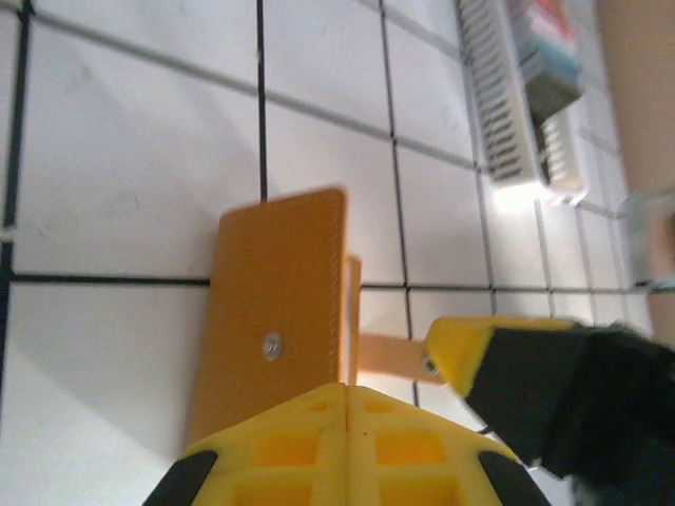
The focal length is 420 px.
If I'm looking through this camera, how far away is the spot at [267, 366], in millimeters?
About 145 mm from the camera.

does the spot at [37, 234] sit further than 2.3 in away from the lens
yes

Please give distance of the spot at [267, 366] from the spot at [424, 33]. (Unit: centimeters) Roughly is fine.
29 cm or so.

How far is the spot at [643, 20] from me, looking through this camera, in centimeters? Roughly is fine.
The spot at [643, 20] sits about 64 cm away.

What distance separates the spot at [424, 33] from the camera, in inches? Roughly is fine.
Around 13 in.

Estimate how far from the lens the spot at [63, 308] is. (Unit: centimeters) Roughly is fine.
15 cm from the camera.

